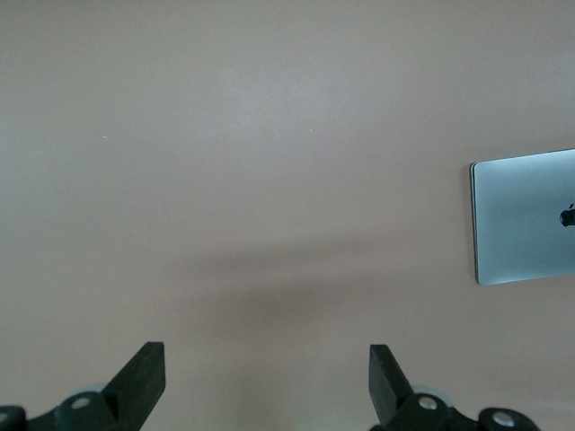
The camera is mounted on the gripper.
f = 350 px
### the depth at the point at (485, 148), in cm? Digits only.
55.9

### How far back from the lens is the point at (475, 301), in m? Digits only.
0.598

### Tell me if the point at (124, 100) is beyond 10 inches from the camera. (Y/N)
Y

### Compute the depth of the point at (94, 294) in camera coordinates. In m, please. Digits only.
0.591

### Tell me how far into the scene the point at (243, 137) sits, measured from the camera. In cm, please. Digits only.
55.2

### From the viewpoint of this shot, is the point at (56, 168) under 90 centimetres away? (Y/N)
Y

